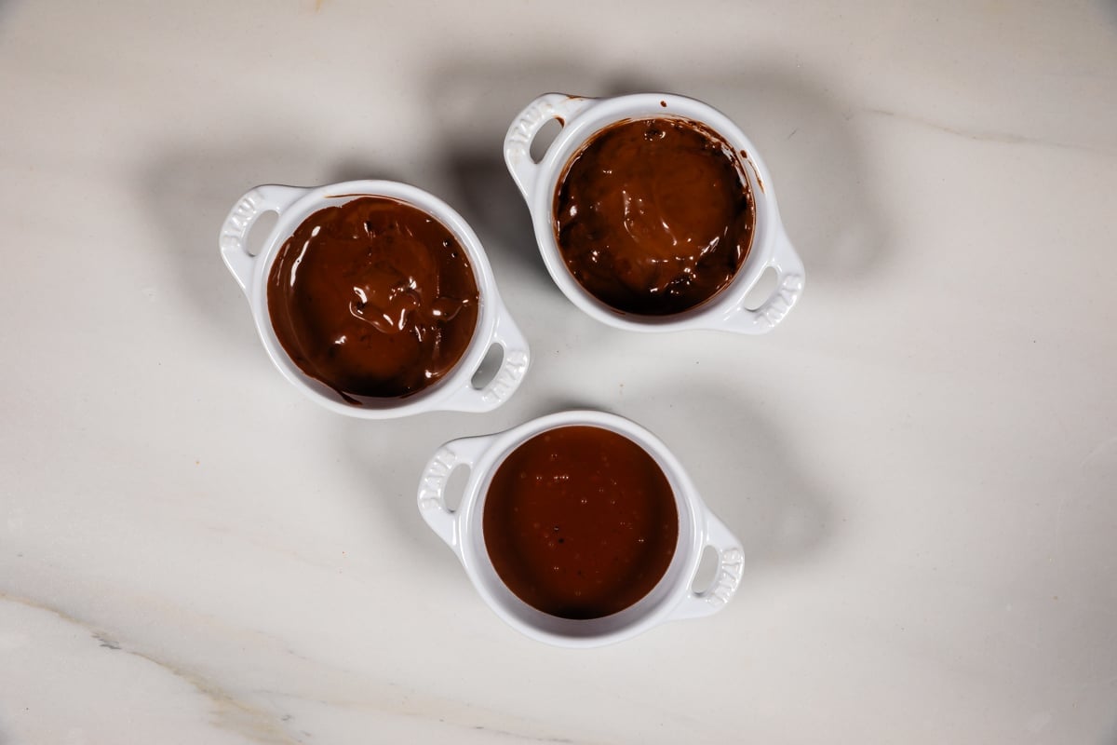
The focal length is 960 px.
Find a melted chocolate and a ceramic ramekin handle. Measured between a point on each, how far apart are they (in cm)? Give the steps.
Melted chocolate: pixel (373, 300), depth: about 40.0 cm
Ceramic ramekin handle: pixel (439, 482), depth: about 39.3 cm
Difference across the image: about 8.1 cm
Depth difference = 40.0 - 39.3 = 0.7 cm
Distance = sqrt(difference across the image^2 + depth difference^2) = sqrt(8.1^2 + 0.7^2) = 8.1 cm
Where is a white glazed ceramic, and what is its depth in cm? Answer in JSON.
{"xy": [552, 626], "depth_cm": 40.8}
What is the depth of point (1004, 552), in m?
0.458
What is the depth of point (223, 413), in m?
0.438
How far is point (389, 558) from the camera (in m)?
0.443
